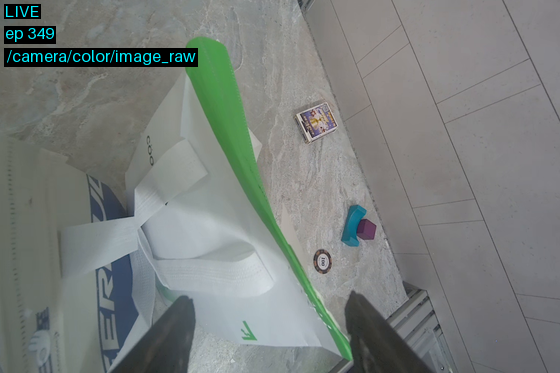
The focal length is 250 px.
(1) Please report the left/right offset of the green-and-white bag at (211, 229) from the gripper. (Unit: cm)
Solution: 4.0 left
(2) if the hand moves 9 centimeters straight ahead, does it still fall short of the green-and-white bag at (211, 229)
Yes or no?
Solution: no
